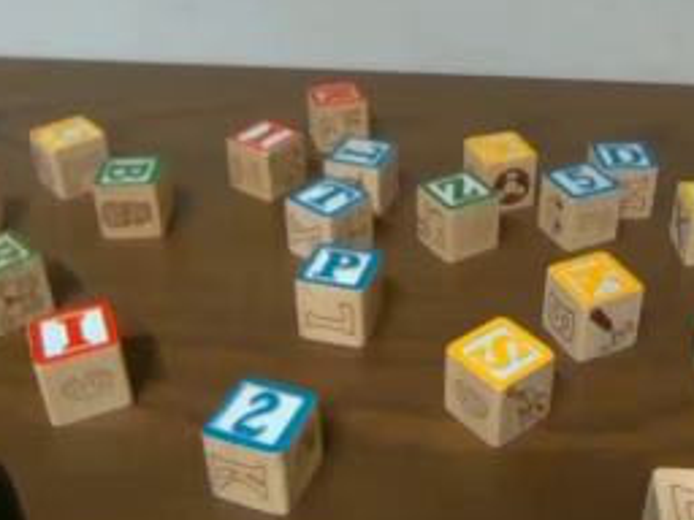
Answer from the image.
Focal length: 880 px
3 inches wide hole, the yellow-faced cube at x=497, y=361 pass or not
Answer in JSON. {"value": true}
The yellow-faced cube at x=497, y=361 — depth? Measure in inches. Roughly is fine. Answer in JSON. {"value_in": 12}
